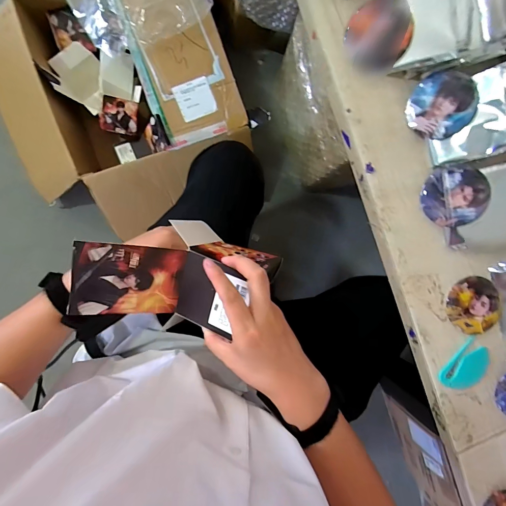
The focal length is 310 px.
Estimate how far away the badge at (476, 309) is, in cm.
39.8
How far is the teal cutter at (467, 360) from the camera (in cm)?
40.2
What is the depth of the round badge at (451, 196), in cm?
37.8
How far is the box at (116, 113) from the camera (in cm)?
87.1
